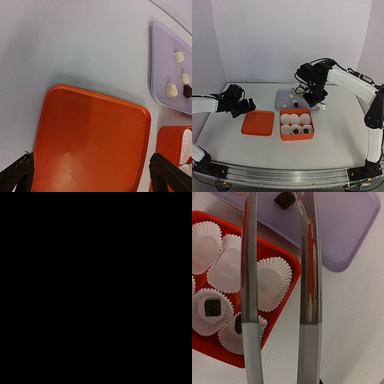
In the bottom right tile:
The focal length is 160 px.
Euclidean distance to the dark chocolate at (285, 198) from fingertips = 26cm
